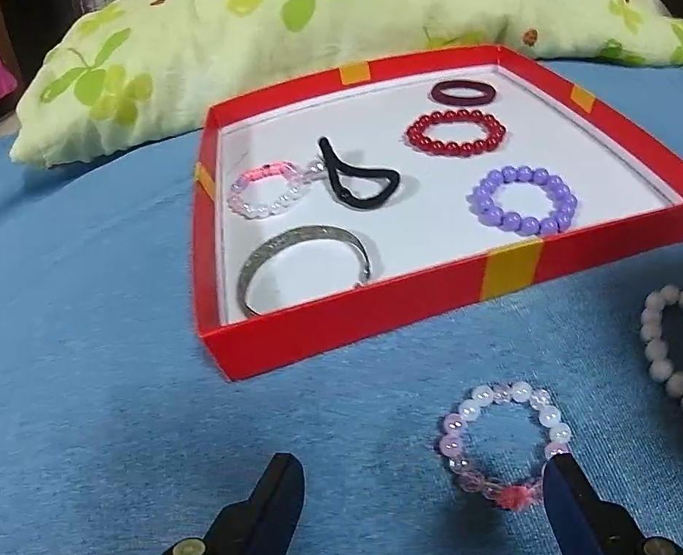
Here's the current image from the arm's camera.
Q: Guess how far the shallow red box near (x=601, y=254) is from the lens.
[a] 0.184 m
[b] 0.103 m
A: [a]
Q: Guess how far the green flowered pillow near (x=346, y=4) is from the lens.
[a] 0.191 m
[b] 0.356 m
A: [b]
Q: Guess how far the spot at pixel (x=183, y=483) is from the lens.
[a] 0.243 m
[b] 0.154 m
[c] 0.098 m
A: [b]
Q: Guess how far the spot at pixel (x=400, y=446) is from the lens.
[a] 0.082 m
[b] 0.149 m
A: [b]
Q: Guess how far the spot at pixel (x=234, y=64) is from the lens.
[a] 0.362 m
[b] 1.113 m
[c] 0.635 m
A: [a]
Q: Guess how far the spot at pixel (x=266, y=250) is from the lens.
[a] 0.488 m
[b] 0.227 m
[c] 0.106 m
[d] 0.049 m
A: [b]
